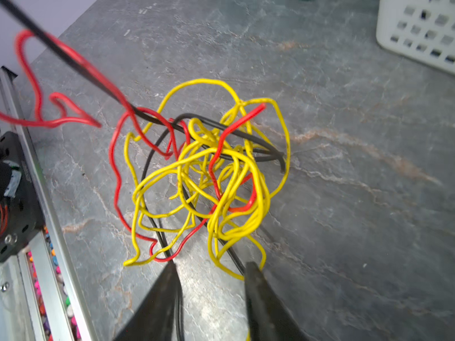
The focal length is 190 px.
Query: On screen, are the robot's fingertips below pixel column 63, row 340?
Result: no
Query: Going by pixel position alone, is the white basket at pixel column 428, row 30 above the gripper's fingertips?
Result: yes
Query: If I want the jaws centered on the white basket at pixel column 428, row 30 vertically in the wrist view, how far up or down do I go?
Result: up 11cm
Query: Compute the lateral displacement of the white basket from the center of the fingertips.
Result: right 17cm
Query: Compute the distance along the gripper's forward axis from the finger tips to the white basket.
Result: 11cm
